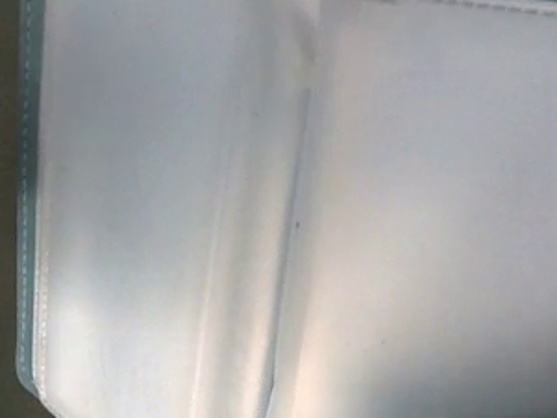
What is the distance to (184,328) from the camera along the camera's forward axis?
123 millimetres

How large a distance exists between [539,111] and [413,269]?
24 mm

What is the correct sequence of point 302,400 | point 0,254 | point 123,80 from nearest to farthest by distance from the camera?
point 302,400 → point 123,80 → point 0,254

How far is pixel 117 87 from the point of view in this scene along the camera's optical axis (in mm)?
133

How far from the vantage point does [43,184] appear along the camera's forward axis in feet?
0.515

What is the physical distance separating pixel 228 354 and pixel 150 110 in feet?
0.143

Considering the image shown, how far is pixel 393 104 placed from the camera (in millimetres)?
90

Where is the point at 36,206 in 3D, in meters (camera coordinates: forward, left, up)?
(0.163, 0.053, 0.000)

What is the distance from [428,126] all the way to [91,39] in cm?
7.7

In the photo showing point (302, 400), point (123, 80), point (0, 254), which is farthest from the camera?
point (0, 254)

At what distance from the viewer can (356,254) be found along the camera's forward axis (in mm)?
96

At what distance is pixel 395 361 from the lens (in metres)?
0.093

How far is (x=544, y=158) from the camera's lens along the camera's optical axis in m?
0.077

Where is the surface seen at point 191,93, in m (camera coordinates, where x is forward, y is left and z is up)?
(0.117, 0.014, 0.018)

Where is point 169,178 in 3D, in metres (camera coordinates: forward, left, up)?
(0.123, 0.018, 0.005)

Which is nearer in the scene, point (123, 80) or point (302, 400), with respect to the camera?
point (302, 400)

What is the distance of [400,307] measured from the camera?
9.1 cm

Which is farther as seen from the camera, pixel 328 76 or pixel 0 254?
pixel 0 254

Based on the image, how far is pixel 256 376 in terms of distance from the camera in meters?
0.113

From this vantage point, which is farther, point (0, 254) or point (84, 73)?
point (0, 254)

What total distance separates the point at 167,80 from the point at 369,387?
6.0 centimetres
